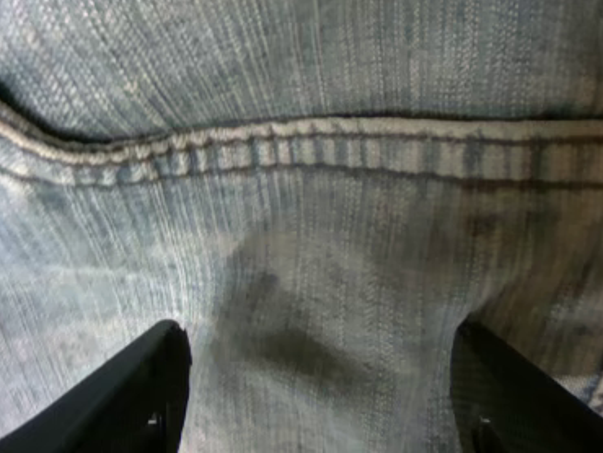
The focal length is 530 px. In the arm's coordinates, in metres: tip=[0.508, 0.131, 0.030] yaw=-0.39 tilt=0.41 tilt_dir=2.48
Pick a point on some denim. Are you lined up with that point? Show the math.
Denim: at (237, 101)
Where the gripper would land: (335, 323)
Error right in the image: about -0.019 m
Error up in the image: about 0.043 m
Image right, in the arm's axes = (cos(yaw), sin(yaw)) = (cos(-0.39), sin(-0.39)) = (0.925, -0.380)
Image up, in the arm's axes = (-sin(yaw), cos(yaw)) = (0.380, 0.925)
Move = error right * image right + error up * image up = -0.019 * (0.925, -0.380) + 0.043 * (0.380, 0.925) = (-0.001, 0.047) m
Target = tip + move = (0.508, 0.131) + (-0.001, 0.047) = (0.507, 0.178) m
Length of the move = sqrt((-0.001)^2 + 0.047^2) = 0.047 m
Lined up (within 0.02 m)? 0.047 >= 0.02, so no
